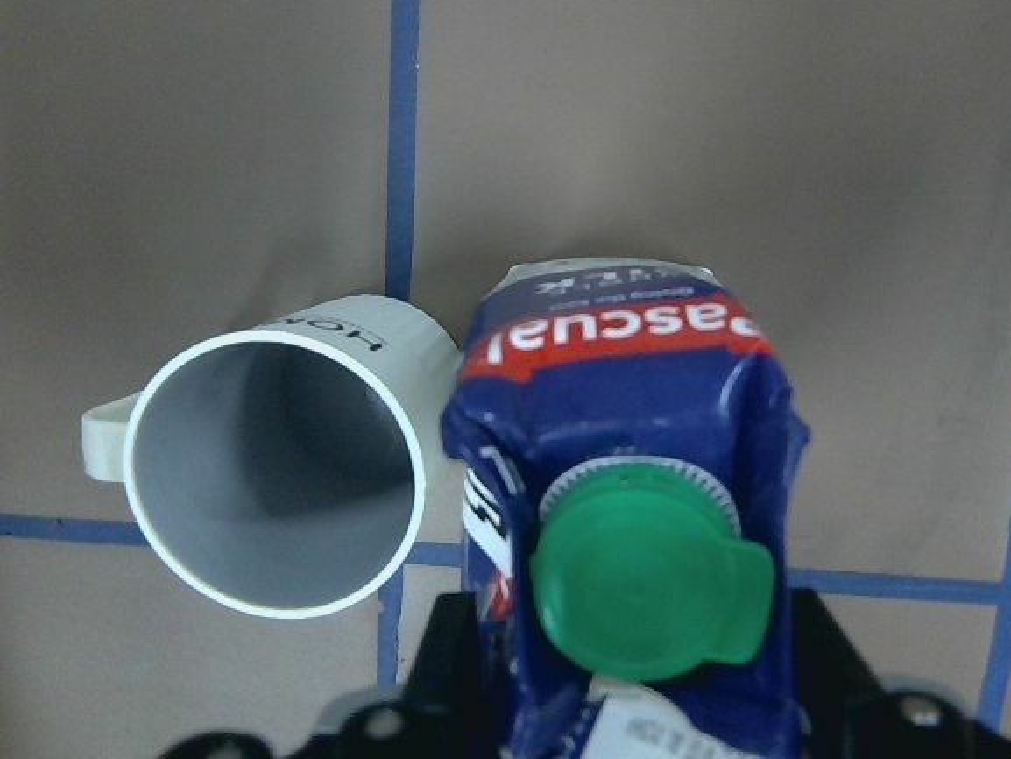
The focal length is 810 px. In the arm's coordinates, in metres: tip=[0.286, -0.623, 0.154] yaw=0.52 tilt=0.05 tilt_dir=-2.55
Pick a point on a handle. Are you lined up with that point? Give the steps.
Handle: pixel (107, 421)
Where the gripper would land: (624, 631)
Gap right in the image ≈ -0.148 m
Gap up in the image ≈ 0.028 m
Image right, in the arm's axes = (cos(yaw), sin(yaw)) = (cos(0.52), sin(0.52)) = (0.868, 0.497)
Image up, in the arm's axes = (-sin(yaw), cos(yaw)) = (-0.497, 0.868)
Move = gap right * image right + gap up * image up = -0.148 * (0.868, 0.497) + 0.028 * (-0.497, 0.868) = (-0.142, -0.049) m
New position = tip + move = (0.286, -0.623) + (-0.142, -0.049) = (0.144, -0.672) m
Distance to move = sqrt((-0.142)^2 + (-0.049)^2) = 0.150 m
Lined up (within 0.02 m)? 0.150 >= 0.02, so no
